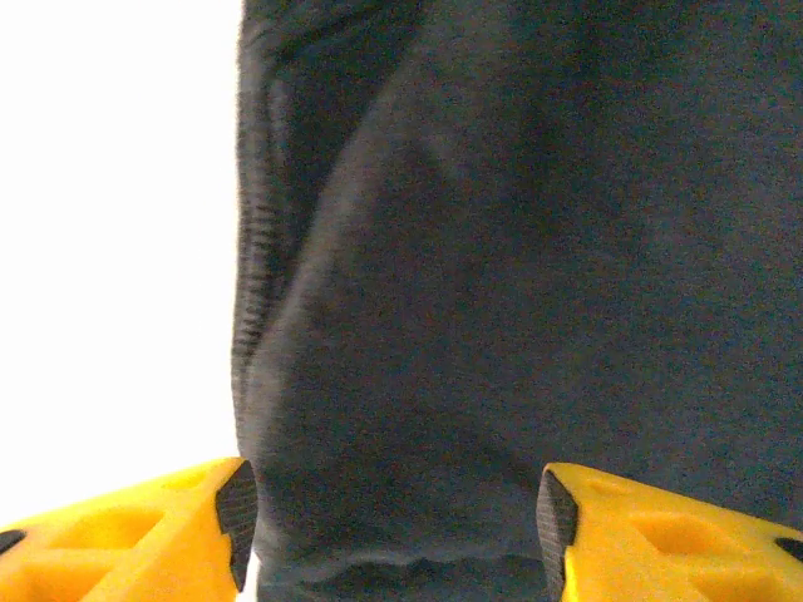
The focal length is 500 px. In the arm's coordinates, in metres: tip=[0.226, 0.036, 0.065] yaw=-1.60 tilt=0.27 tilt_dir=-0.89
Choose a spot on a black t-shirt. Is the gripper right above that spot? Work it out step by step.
Black t-shirt: at (502, 289)
Going straight down, the gripper lands at: (368, 395)
Offset right in the picture ≈ 0.039 m
Offset up in the picture ≈ 0.025 m
Picture right, in the arm's axes = (cos(yaw), sin(yaw)) = (cos(-1.60), sin(-1.60)) = (-0.029, -1.000)
Picture up, in the arm's axes = (-sin(yaw), cos(yaw)) = (1.000, -0.029)
Move = offset right × picture right + offset up × picture up = 0.039 × (-0.029, -1.000) + 0.025 × (1.000, -0.029) = (0.024, -0.040) m
Target = tip + move = (0.226, 0.036) + (0.024, -0.040) = (0.250, -0.004) m
Distance to move = √(0.024² + (-0.040)²) = 0.047 m
Lined up (within 0.02 m)? 0.047 ≥ 0.02, so no
